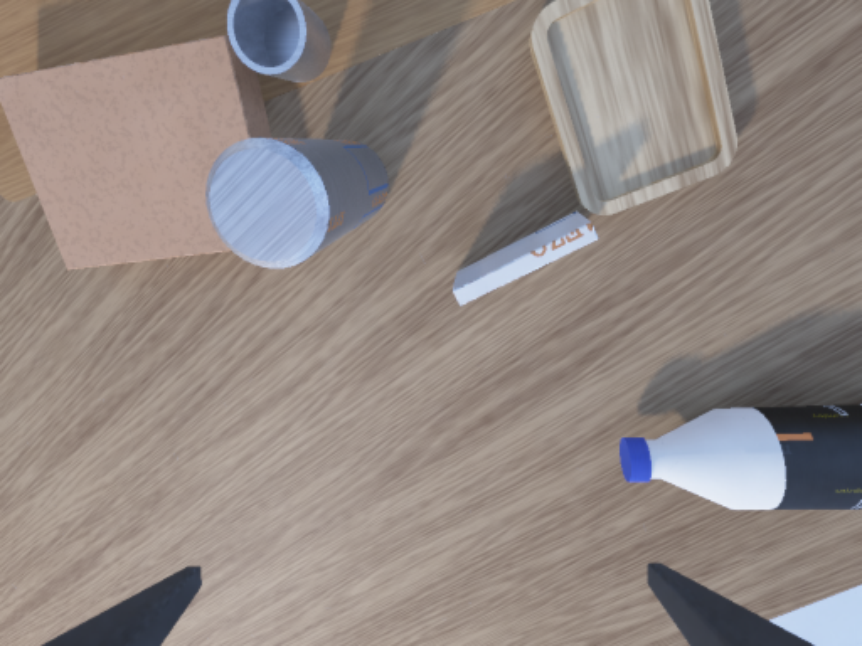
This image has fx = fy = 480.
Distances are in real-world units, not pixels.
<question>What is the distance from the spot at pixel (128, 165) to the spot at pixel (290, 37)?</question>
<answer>13 cm</answer>
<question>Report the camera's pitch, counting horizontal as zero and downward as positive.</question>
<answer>68°</answer>
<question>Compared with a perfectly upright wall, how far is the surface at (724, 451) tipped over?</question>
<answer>40°</answer>
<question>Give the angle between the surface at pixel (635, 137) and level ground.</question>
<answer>0°</answer>
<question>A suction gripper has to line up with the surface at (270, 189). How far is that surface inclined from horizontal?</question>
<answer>0°</answer>
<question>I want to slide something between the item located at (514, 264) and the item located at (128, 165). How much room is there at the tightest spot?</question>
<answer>12 cm</answer>
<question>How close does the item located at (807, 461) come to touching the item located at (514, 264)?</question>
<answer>14 cm</answer>
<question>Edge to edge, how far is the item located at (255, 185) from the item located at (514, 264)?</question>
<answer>7 cm</answer>
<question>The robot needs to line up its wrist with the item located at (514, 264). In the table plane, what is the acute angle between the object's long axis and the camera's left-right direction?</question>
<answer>29°</answer>
